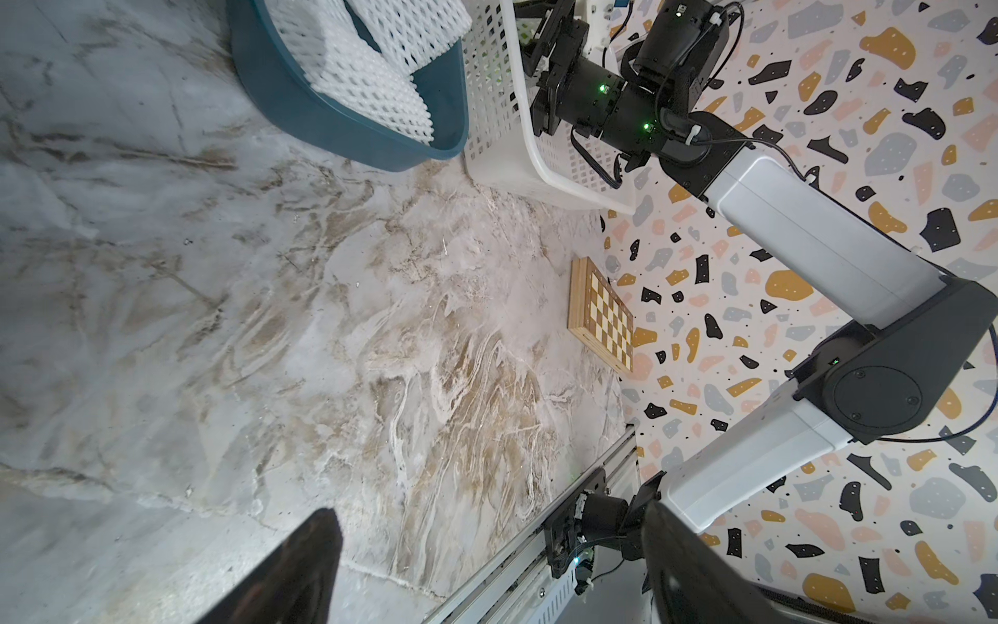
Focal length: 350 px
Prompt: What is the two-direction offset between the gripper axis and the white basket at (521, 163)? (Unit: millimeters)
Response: Right 26 millimeters, then up 66 millimeters

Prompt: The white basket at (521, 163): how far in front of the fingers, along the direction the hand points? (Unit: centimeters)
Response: Around 29.2 centimeters

